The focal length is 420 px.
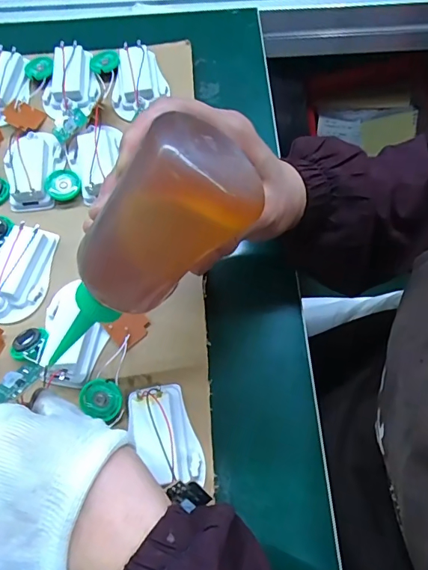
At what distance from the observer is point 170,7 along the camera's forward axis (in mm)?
448

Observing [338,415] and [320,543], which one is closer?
[320,543]

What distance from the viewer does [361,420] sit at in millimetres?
394

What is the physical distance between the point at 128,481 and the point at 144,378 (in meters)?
0.098

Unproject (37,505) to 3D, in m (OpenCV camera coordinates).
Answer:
(-0.081, 0.100, 0.193)

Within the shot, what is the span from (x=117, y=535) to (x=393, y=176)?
279 millimetres

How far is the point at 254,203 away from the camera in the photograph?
188 millimetres

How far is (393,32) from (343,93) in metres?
0.489

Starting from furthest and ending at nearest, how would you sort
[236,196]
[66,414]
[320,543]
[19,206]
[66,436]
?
[19,206] > [320,543] > [66,414] > [66,436] > [236,196]

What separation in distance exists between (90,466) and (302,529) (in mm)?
150

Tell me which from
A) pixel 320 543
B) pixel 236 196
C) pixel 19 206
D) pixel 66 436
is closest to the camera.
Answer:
pixel 236 196

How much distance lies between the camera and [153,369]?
303 millimetres

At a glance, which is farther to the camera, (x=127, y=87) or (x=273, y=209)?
(x=127, y=87)

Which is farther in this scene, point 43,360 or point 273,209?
point 43,360

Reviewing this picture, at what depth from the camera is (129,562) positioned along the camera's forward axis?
187 millimetres

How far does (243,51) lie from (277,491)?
401 mm

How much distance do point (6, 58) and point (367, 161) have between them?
338 millimetres

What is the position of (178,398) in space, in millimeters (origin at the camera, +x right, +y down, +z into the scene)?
(-24, 77, 289)

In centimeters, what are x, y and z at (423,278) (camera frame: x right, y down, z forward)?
(12.9, -0.4, 26.2)

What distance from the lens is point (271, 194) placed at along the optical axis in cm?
23.8

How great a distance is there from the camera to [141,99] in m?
0.379

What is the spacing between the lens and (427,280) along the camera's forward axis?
10.14 inches

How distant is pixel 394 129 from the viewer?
0.931 meters
